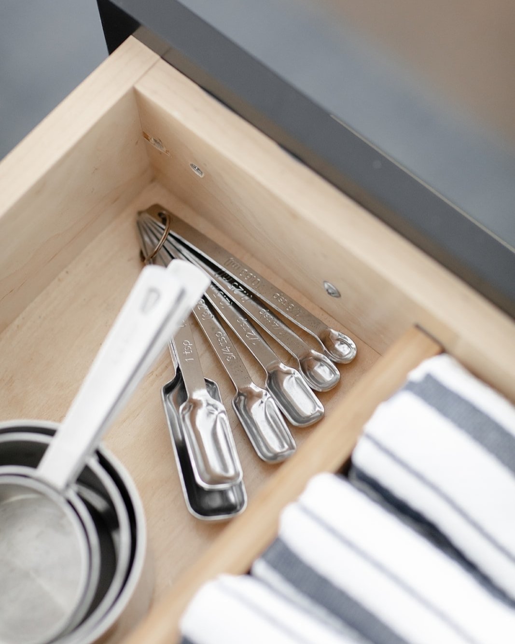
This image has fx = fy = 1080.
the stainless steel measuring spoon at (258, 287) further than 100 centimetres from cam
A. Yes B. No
B.
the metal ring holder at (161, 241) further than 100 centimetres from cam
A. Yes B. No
B.
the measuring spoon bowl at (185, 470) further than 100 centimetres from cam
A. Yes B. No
B.
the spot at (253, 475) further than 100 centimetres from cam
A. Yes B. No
B.
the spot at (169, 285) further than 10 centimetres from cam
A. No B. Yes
B.
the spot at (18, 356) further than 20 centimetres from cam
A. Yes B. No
A.
